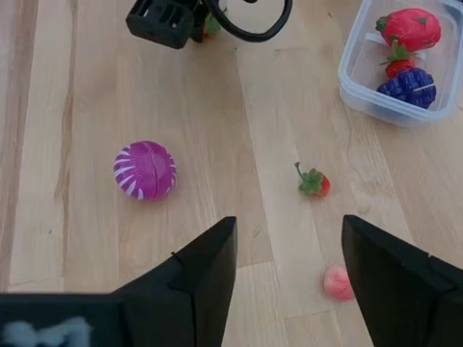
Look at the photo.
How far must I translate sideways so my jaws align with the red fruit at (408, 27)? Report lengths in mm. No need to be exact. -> right 159mm
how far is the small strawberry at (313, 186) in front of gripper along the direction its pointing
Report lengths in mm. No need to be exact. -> 188mm
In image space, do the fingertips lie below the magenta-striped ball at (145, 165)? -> yes
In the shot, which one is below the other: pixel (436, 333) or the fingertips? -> pixel (436, 333)
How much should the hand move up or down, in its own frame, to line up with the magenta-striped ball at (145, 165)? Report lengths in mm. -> down 32mm
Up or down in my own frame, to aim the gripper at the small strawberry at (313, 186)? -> down
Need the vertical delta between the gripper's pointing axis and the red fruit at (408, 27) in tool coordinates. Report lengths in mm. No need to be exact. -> up 90mm
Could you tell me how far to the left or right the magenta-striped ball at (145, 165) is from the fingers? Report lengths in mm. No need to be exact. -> left 112mm
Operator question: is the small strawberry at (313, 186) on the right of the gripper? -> yes
